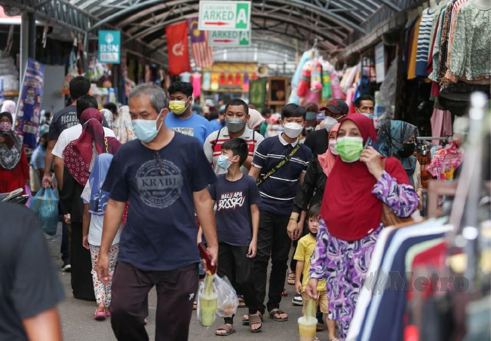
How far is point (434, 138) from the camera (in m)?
7.047
